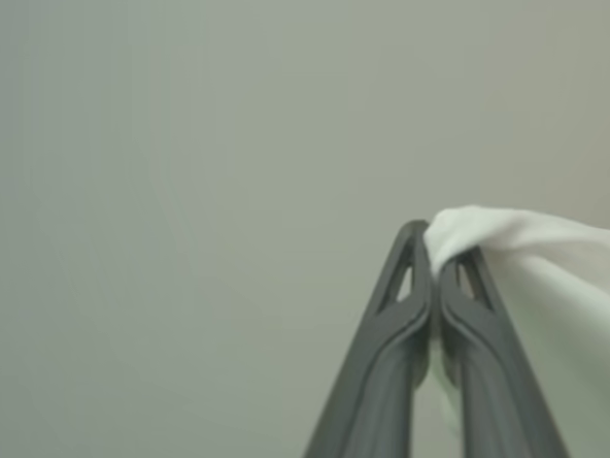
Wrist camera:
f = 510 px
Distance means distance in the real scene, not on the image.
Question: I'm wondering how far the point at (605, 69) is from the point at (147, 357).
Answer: around 40.3 cm

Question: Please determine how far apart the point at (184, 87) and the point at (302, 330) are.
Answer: around 20.1 cm

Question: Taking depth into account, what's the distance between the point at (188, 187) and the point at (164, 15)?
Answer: around 11.5 cm

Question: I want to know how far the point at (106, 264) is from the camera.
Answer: around 39.0 cm

